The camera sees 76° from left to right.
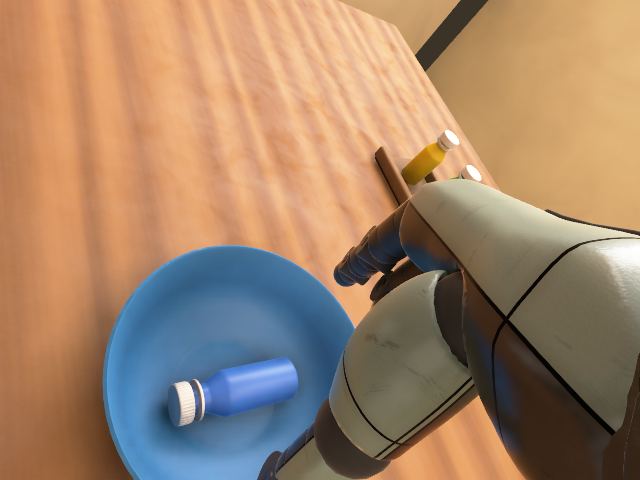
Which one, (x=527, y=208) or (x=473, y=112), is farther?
(x=473, y=112)

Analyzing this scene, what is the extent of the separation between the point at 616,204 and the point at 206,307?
225.9cm

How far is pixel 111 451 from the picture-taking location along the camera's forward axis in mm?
212

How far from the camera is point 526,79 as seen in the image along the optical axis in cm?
225.9

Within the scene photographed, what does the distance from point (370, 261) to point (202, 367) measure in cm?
13.7

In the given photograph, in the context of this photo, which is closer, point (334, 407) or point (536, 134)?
point (334, 407)

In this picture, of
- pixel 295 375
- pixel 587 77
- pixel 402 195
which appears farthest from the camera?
pixel 587 77

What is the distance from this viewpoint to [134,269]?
269 mm

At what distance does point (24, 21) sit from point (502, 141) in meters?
2.45

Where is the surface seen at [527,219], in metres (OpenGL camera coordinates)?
(0.043, 0.004, -0.086)

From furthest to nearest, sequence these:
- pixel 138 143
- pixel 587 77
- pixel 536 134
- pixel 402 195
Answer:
pixel 536 134 > pixel 587 77 > pixel 402 195 > pixel 138 143

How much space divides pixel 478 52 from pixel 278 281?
8.740ft

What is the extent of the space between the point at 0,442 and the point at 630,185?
236.8 centimetres

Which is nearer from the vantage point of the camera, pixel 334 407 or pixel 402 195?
pixel 334 407

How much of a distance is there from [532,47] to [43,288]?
2.61 m

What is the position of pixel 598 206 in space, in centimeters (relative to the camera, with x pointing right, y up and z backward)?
(136.2, 16.4, -201.5)

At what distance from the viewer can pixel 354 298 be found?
361 mm

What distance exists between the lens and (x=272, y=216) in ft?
1.18

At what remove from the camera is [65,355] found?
8.78 inches

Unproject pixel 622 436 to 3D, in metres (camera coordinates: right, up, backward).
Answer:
(0.036, -0.023, -0.049)

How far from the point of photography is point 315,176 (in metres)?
0.42

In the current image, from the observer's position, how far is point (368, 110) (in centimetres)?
56.2

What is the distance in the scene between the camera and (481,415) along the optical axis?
0.37 meters
